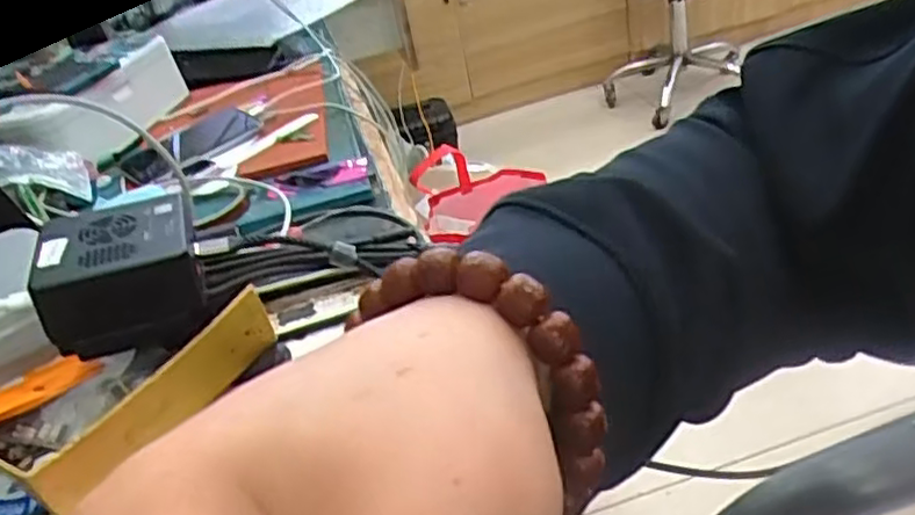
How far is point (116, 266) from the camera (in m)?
0.394
